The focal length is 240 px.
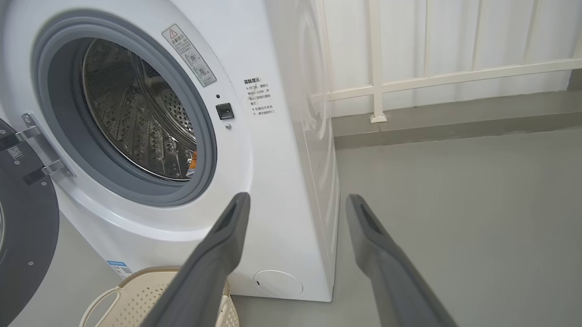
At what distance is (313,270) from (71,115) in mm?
520

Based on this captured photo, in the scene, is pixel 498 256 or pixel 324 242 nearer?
pixel 324 242

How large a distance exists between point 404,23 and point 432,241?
80.3 centimetres

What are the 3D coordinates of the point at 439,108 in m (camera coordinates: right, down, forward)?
(0.665, -0.248, 1.079)

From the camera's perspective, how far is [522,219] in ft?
1.920

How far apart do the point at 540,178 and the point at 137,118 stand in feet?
3.785

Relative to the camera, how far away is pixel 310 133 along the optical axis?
0.401 meters

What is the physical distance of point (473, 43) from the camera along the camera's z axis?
90.0cm

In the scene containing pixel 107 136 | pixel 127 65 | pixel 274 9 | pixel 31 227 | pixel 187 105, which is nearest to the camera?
pixel 274 9

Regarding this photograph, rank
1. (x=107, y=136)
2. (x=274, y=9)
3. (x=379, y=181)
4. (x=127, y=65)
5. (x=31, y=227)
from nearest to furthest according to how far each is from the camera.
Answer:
(x=274, y=9)
(x=31, y=227)
(x=107, y=136)
(x=127, y=65)
(x=379, y=181)

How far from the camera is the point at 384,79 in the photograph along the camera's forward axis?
102.6 centimetres

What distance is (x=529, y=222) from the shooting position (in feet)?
1.881

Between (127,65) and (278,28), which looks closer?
(278,28)

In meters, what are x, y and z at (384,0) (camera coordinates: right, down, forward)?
(0.352, -0.611, 0.887)

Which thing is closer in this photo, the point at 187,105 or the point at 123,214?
the point at 187,105

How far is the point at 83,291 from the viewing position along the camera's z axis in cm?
67.2

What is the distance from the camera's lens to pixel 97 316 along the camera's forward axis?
1.537ft

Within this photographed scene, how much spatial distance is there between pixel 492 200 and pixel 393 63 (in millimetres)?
628

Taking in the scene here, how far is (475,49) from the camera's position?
901 millimetres

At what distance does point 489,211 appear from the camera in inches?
24.87

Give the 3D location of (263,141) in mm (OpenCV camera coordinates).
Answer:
(-36, -29, 324)

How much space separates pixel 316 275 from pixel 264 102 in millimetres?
331

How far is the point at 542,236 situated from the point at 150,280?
2.940ft
